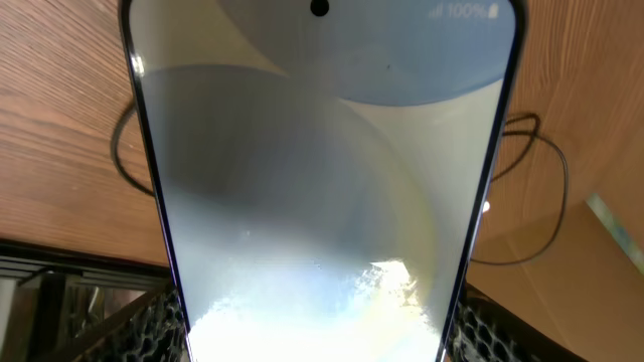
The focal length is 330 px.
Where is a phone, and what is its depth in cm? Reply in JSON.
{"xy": [323, 105], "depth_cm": 6.2}
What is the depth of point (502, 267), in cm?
88.8
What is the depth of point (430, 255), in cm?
7.6
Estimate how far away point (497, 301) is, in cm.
85.8
